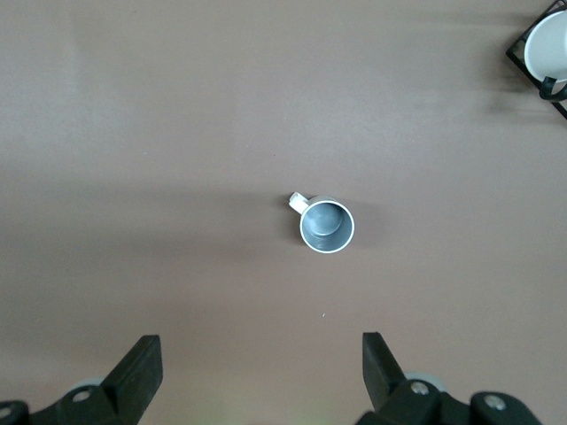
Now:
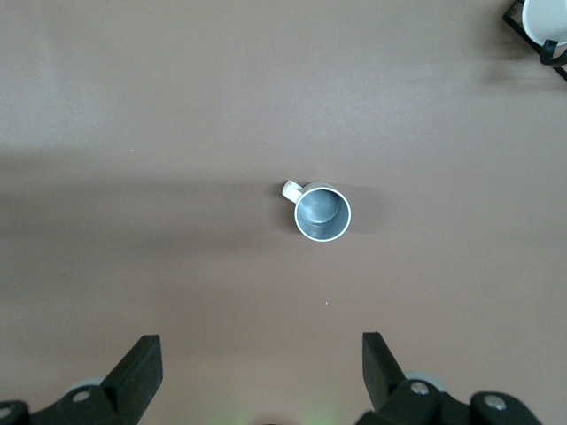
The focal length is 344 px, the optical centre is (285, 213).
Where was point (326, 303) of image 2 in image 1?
[324, 314]
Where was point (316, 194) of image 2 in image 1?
[321, 207]
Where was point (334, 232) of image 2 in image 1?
[337, 244]
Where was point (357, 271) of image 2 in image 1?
[356, 285]
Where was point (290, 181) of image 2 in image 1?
[296, 193]
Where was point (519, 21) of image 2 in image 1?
[521, 57]
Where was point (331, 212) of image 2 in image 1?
[334, 226]
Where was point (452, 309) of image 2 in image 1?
[446, 328]
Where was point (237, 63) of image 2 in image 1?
[254, 77]
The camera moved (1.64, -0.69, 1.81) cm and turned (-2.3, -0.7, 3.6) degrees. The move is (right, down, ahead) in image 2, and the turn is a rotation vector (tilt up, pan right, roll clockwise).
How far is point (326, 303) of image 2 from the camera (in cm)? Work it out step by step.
Same point in image 1: (324, 314)
Lens distortion: small
Corrected for the turn = (324, 314) rotated by (2.3, 0.7, -3.6) degrees = (334, 297)
Parallax in x = 334 - 326 = 8 px, too small to triangulate
Depth: about 63.3 cm
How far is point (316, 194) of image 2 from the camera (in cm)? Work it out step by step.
Same point in image 1: (321, 207)
Lens distortion: small
Corrected for the turn = (321, 207) rotated by (2.3, 0.7, -3.6) degrees = (324, 191)
Parallax in x = 324 - 316 = 8 px, too small to triangulate
Depth: about 58.2 cm
